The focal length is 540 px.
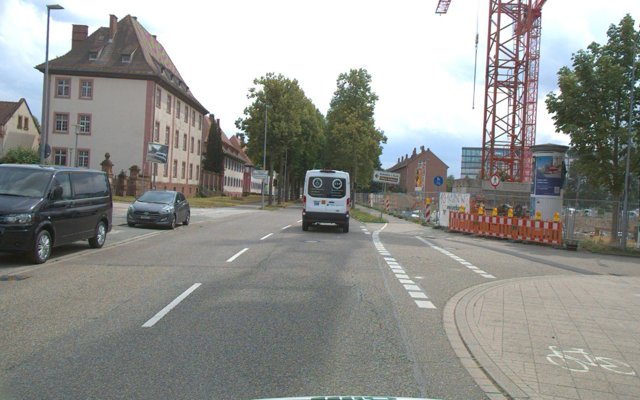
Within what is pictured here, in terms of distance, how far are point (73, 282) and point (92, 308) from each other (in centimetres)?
228

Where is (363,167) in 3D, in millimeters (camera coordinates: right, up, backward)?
(4834, 3547, -68749)

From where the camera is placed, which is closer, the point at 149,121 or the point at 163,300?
the point at 163,300

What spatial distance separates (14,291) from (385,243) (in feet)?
39.1

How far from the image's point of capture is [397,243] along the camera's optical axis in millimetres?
18363

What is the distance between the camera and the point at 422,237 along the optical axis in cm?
2318

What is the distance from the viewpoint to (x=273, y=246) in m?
15.5

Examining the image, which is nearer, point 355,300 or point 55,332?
point 55,332

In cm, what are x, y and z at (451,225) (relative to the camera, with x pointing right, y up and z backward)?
(653, -142, -2777)

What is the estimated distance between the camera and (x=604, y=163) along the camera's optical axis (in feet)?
75.2

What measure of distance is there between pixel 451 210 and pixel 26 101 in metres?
48.9

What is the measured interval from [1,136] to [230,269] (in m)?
52.5

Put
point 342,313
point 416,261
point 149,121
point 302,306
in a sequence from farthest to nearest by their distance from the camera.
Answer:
point 149,121 → point 416,261 → point 302,306 → point 342,313

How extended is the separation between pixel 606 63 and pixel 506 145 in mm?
11026

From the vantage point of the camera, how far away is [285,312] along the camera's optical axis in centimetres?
703

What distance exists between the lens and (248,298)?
7834 mm

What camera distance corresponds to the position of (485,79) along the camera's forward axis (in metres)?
34.9

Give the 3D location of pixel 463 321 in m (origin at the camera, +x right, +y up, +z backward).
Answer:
(1.72, -1.48, -6.69)

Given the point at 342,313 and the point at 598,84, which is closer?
the point at 342,313

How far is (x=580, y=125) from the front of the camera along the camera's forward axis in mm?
22486

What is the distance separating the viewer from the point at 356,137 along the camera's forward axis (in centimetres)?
6080

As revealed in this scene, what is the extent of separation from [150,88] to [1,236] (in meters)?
45.7

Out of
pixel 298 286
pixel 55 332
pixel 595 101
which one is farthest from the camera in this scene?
pixel 595 101
